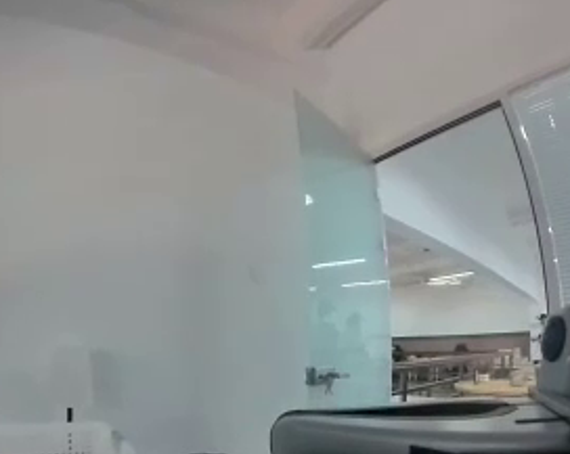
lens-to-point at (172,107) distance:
4.6 ft.
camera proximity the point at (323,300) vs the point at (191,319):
The point at (191,319).
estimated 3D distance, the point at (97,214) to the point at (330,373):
3.6 ft.
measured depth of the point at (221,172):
4.8 ft.
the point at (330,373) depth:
3.9 ft.
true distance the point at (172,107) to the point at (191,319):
3.2 ft.
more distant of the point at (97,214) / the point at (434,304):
The point at (434,304).
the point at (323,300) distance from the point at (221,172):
2.5 ft.
